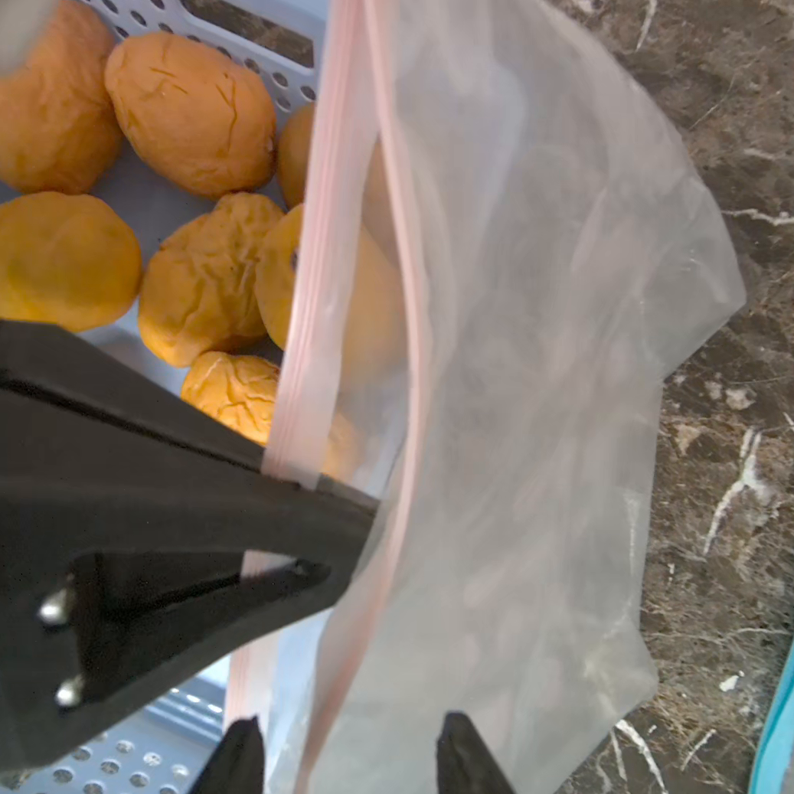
- The orange-tan oval potato at x=194, y=106 — real length, in mm? Digits only.
= 85
- Please give distance of the orange-tan oval potato at x=194, y=106 from the yellow potato at x=200, y=313. In mm, please. Digits only.
= 83
